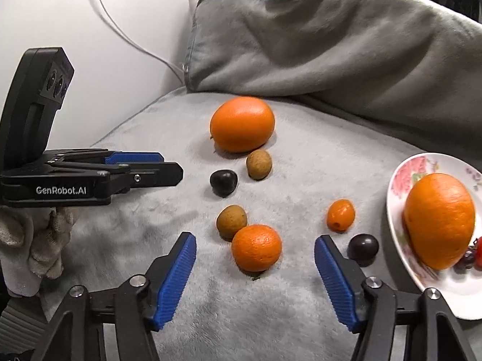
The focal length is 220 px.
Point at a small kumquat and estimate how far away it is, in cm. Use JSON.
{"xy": [340, 215], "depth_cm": 17.0}
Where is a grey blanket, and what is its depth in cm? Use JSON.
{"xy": [251, 331], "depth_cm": 12.6}
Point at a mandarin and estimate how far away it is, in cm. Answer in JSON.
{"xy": [257, 247], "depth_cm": 14.6}
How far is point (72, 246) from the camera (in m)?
0.18
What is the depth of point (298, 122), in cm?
29.2
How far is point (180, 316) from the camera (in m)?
0.14
